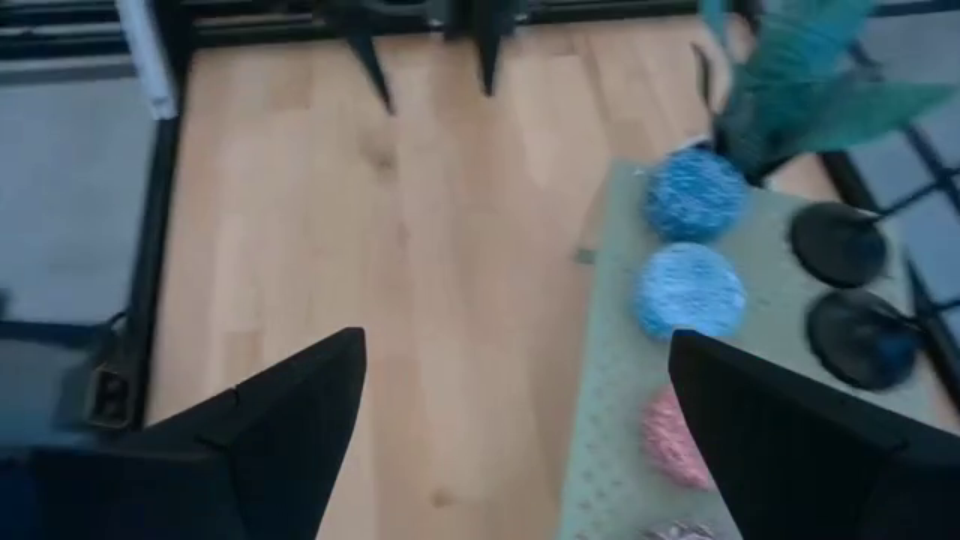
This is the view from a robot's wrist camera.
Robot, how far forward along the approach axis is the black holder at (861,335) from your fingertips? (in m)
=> 0.174 meters
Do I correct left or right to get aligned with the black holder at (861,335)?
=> right
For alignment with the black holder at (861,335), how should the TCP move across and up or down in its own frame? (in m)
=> 0.230 meters to the right; 0.091 meters down
